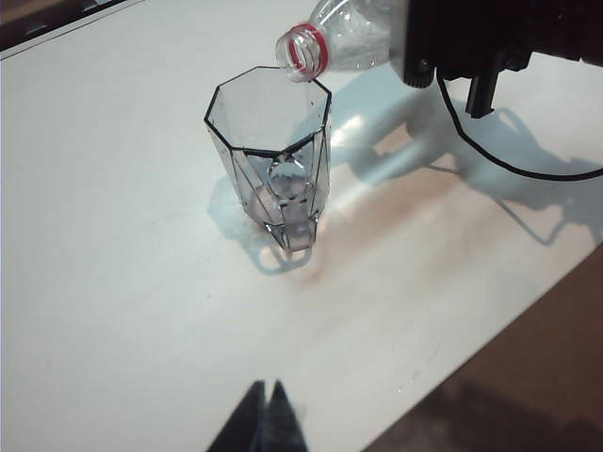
The side-to-side move that centers the gripper on the bottle is 29 mm to the right.
The approach depth from the fingertips to the bottle is about 228 mm.
